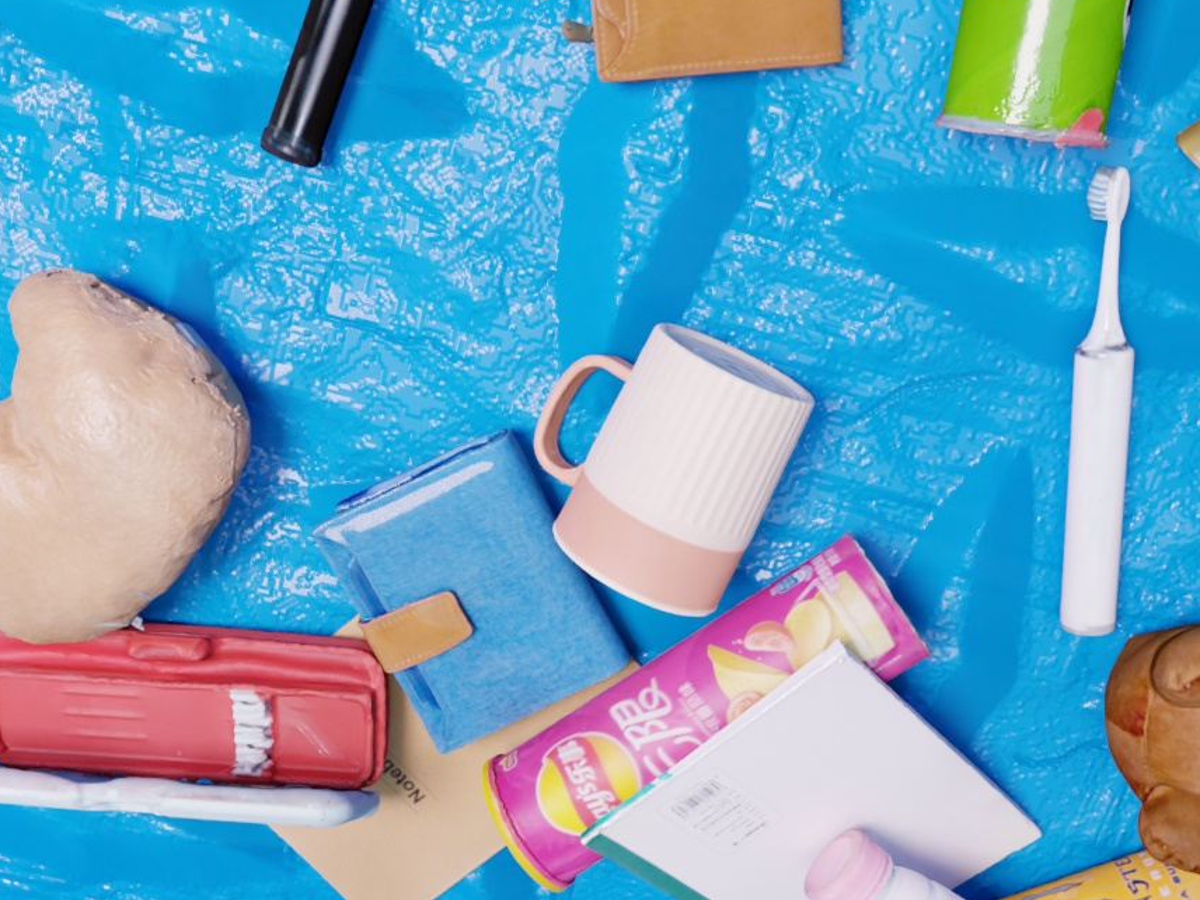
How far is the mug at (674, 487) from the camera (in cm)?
58.0
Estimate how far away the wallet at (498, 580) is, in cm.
60.8
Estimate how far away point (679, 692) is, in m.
0.573
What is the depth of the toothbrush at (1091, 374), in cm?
59.6
